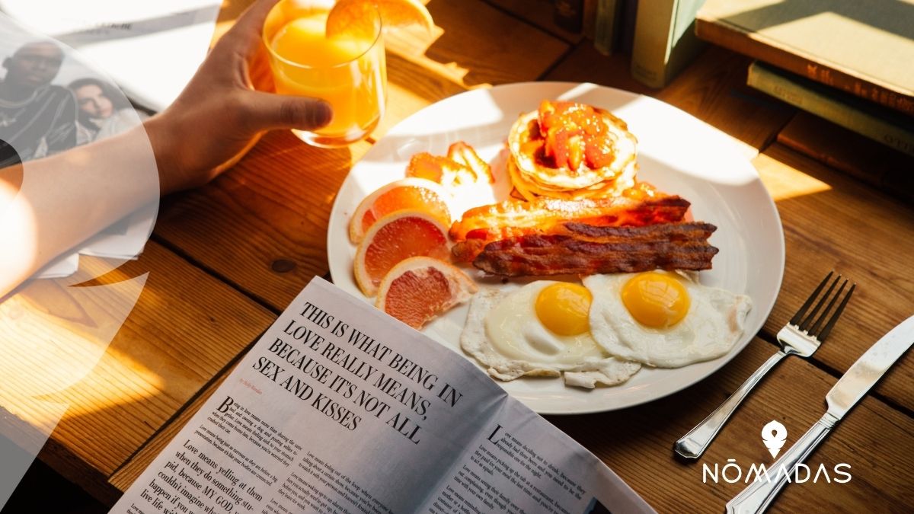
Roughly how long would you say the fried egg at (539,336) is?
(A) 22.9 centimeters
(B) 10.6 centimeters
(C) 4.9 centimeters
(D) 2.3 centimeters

B

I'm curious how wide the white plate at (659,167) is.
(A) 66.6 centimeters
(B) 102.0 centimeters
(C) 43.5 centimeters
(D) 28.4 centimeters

D

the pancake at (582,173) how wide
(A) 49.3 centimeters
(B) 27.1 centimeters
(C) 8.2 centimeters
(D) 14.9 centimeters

C

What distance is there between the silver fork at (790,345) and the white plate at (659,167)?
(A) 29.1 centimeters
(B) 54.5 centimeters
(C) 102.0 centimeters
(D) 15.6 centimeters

D

